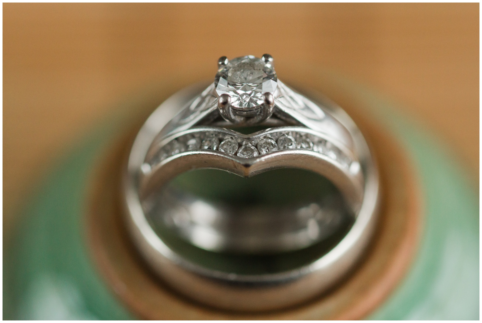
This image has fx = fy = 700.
Q1. So is the sparkling gemstone at [246, 81] further from the camera than 7 centimeters, would you say? Return a boolean.
A1. False

Q2. Compute the depth of the spot at [107, 173] in camera coordinates. (Unit: centimeters) Number only.
A2. 6.9

Q3. What's the depth to the thick silver band at [175, 161]? (Unit: centimeters) Number only.
A3. 5.6

